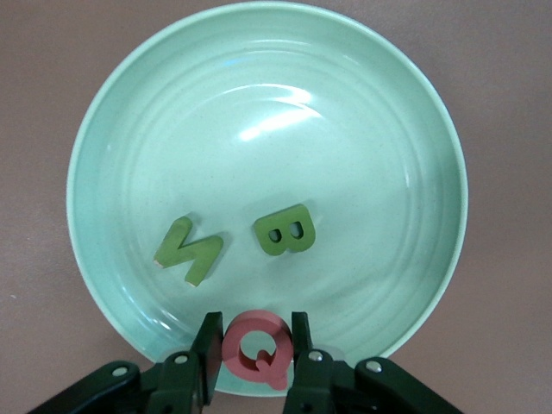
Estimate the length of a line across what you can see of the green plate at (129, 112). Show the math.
Physical size ≈ 19.3 cm
Edges: (67, 179), (467, 186)
Size in the image = √((467 - 67)² + (186 - 179)²) = 400 px
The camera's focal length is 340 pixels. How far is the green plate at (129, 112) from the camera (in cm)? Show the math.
Distance = focal length · physical size / size in the image = 340 · 19.3 / 400 = 16.4 cm
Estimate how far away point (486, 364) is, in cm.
20.9
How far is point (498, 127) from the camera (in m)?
0.185
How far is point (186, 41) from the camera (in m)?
0.157
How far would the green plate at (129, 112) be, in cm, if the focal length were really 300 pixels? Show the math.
Distance = focal length · physical size / size in the image = 300 · 19.3 / 400 = 14.5 cm
